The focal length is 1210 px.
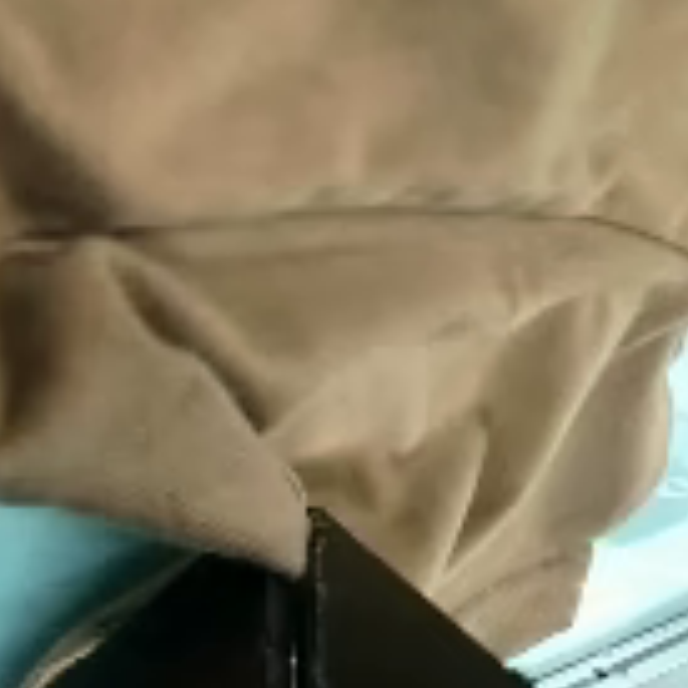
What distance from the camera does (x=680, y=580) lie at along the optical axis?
1.255 ft

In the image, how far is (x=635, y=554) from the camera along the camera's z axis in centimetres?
33.7

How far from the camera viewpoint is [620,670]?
38.0 cm

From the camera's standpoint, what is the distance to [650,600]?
1.233 ft

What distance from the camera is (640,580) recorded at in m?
0.356

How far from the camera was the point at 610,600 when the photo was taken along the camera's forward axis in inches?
13.79

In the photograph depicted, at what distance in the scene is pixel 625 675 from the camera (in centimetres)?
37.9

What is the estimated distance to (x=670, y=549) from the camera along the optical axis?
1.166 feet
